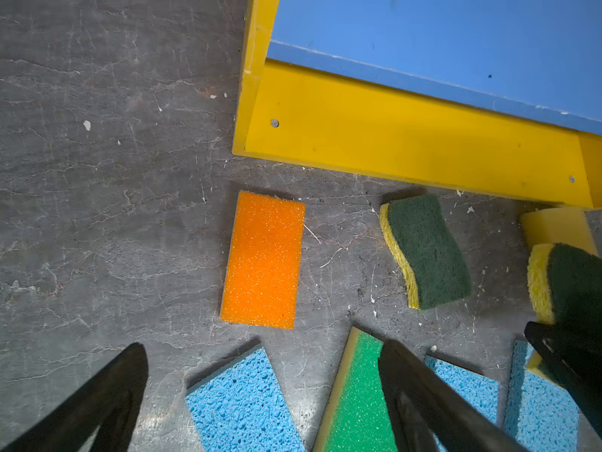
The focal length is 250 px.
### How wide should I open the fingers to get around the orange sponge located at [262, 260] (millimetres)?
69

